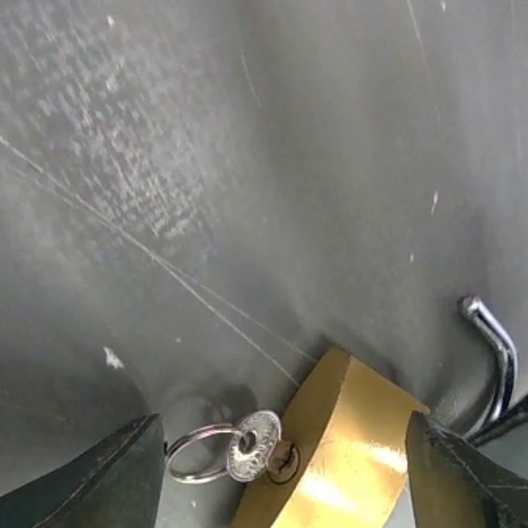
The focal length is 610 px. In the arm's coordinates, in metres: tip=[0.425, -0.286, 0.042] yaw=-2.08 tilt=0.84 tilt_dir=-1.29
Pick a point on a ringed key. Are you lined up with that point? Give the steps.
Ringed key: pixel (259, 445)
Spot straight below the gripper: (231, 401)
Offset right in the image ≈ 0.004 m
Offset up in the image ≈ -0.011 m
Image right, in the arm's axes = (cos(yaw), sin(yaw)) = (cos(-2.08), sin(-2.08)) = (-0.487, -0.873)
Image up, in the arm's axes = (-sin(yaw), cos(yaw)) = (0.873, -0.487)
Move = offset right · image right + offset up · image up = 0.004 · (-0.487, -0.873) + (-0.011) · (0.873, -0.487) = (-0.012, 0.002) m
Goal = tip + move = (0.425, -0.286) + (-0.012, 0.002) = (0.413, -0.284) m
Length of the move = √((-0.012)² + 0.002²) = 0.012 m
Lined up (within 0.02 m)? 0.012 < 0.02, so yes
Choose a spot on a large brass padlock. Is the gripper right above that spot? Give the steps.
Large brass padlock: pixel (323, 484)
Spot straight below the gripper: (231, 401)
Offset right in the image ≈ 0.019 m
Offset up in the image ≈ -0.025 m
Image right, in the arm's axes = (cos(yaw), sin(yaw)) = (cos(-2.08), sin(-2.08)) = (-0.487, -0.873)
Image up, in the arm's axes = (-sin(yaw), cos(yaw)) = (0.873, -0.487)
Move = offset right · image right + offset up · image up = 0.019 · (-0.487, -0.873) + (-0.025) · (0.873, -0.487) = (-0.031, -0.004) m
Goal = tip + move = (0.425, -0.286) + (-0.031, -0.004) = (0.394, -0.290) m
Length of the move = √((-0.031)² + (-0.004)²) = 0.031 m
Lined up (within 0.02 m)? 0.031 ≥ 0.02, so no
